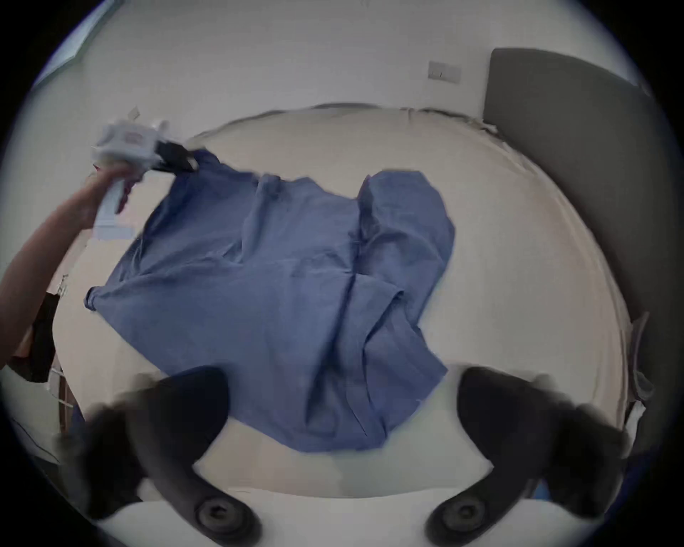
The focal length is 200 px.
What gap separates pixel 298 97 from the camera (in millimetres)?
818

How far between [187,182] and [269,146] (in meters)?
0.299

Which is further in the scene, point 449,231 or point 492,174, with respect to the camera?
point 492,174

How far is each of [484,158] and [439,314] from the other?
19.53 inches

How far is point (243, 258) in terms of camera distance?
9.25 inches

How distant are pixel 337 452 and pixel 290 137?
0.703 meters

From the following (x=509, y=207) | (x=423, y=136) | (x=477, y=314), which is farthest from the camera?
(x=423, y=136)

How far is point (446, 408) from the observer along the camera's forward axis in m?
0.135

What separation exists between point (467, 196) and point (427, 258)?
0.638 feet

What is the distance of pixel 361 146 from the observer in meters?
0.430

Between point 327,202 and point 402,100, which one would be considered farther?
point 402,100

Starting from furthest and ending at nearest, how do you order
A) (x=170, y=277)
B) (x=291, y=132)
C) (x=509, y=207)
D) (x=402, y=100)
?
(x=402, y=100) → (x=291, y=132) → (x=509, y=207) → (x=170, y=277)

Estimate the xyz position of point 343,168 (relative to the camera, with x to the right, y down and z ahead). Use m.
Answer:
(0.003, -0.208, 0.365)

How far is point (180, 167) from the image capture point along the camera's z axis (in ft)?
0.870

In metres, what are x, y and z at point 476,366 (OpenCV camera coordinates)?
(0.129, 0.089, 0.155)

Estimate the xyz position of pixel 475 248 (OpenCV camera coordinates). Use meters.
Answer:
(0.180, -0.034, 0.234)

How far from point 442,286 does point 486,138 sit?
73.3cm

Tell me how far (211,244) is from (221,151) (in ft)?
1.849

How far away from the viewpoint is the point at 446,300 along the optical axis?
0.198 meters

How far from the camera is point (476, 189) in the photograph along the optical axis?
31.0cm

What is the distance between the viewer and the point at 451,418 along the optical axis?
0.128 metres

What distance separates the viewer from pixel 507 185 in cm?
32.4

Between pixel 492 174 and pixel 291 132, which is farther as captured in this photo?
pixel 291 132
